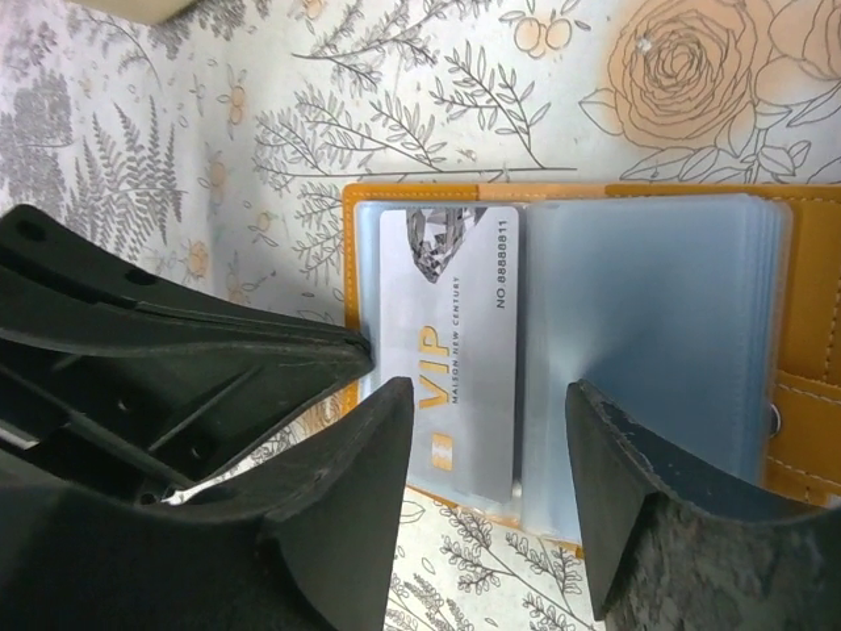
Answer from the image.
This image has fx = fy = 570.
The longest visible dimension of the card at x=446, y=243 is 3 inches.
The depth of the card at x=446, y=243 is 7 inches.
